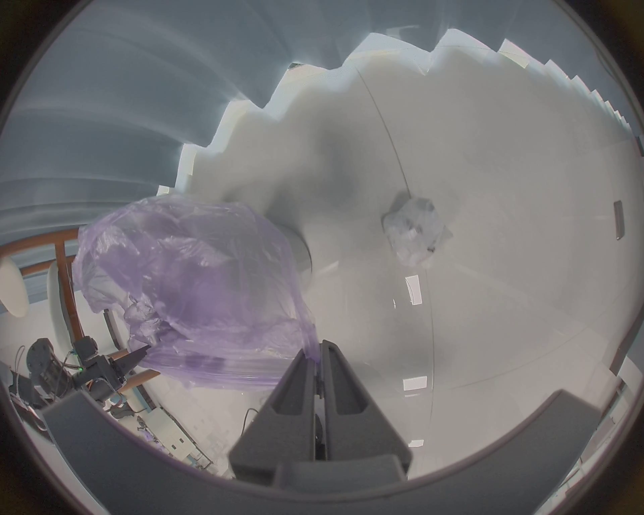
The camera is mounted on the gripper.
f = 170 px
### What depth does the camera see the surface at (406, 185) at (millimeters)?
266 mm

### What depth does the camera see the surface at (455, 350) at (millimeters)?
276 mm

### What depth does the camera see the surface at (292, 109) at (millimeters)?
305 mm

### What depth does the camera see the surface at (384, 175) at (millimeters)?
275 mm

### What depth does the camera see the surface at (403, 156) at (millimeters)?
258 mm

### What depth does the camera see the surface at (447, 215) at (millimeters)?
251 mm

